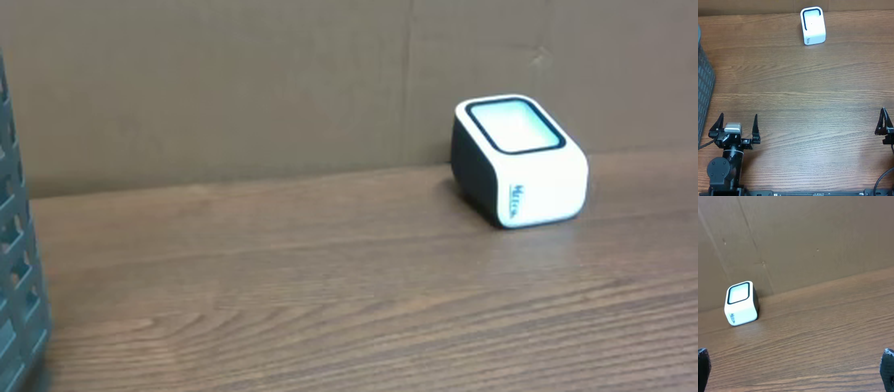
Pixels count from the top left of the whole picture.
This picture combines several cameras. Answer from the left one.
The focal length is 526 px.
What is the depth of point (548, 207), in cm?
48.0
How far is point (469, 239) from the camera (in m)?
0.477
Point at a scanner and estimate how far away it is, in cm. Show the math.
Position in the image: (521, 160)
Edge pixels: (450, 161), (587, 161)
Apparent size = 587 - 450 = 137 px
Physical size ≈ 12.8 cm
Distance = focal length * physical size / apparent size = 526 * 12.8 / 137 = 49.1 cm
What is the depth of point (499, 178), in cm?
46.4
